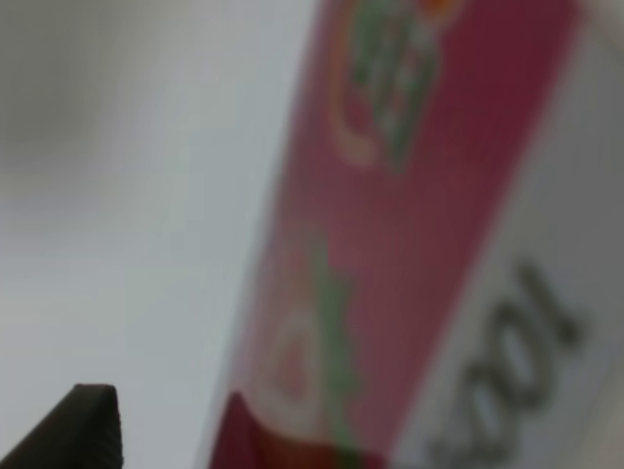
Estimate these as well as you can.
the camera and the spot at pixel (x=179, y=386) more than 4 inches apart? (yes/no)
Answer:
yes
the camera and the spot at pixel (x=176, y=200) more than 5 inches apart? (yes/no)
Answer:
yes
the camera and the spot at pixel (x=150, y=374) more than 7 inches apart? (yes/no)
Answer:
yes
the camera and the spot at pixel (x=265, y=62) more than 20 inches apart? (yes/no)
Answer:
no
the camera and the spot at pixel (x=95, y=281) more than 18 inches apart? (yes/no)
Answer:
no
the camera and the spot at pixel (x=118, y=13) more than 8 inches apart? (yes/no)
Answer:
yes
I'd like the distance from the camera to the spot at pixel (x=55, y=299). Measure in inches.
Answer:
9.5
